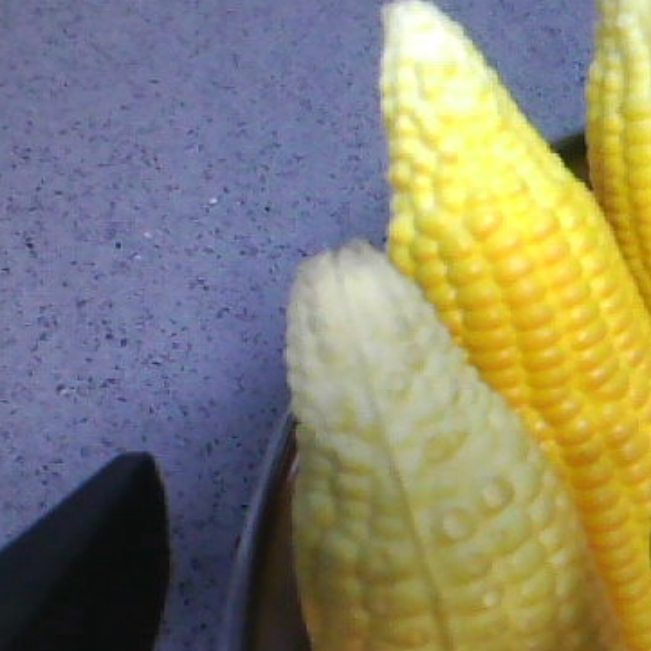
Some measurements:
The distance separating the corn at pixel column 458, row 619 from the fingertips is 18mm.
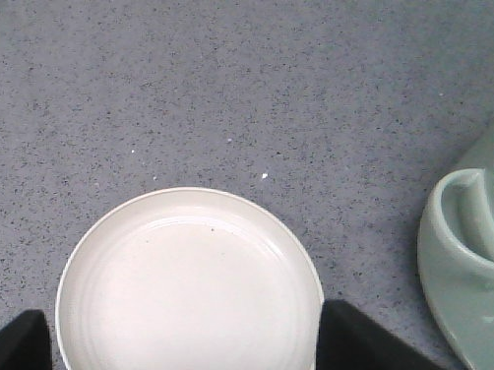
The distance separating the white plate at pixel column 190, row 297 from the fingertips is 258mm.
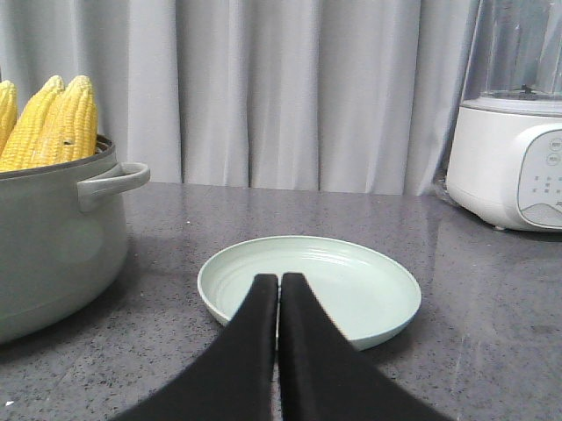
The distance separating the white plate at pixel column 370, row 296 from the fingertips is 303mm.
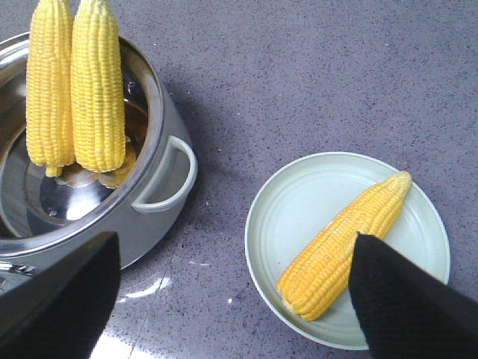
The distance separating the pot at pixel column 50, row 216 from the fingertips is 351mm.
